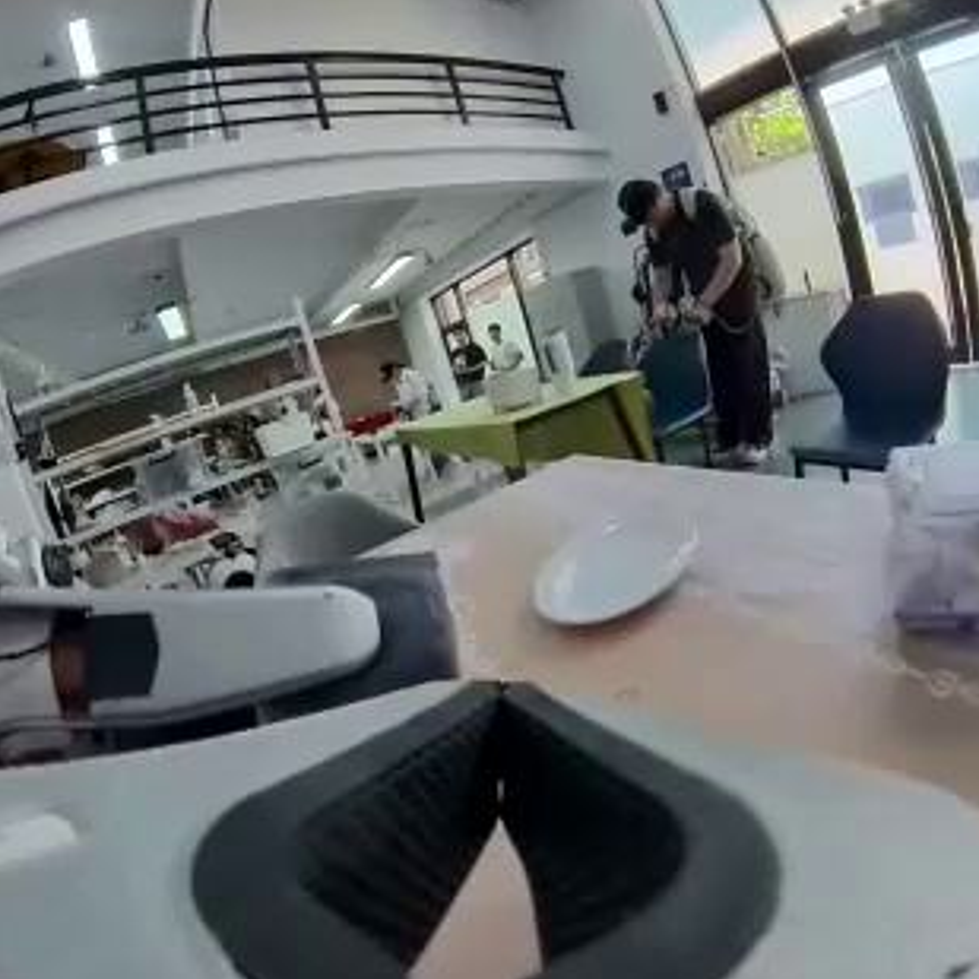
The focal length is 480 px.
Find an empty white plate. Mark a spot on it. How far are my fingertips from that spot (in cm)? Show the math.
Where the fingertips would meet: pixel (476, 665), depth ~ 10.7 cm
Empty white plate: pixel (613, 571), depth ~ 38.3 cm
Ahead = object depth - fingertip depth = 38.3 - 10.7 = 27.6 cm
Right of the fingertips ~ 9.5 cm
Down from the fingertips ~ 5.6 cm
Distance = sqrt(ahead**2 + right**2 + down**2) = sqrt(27.6**2 + 9.5**2 + 5.6**2) = 29.7 cm
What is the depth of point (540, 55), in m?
4.153
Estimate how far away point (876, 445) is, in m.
1.196
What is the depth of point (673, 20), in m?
3.374
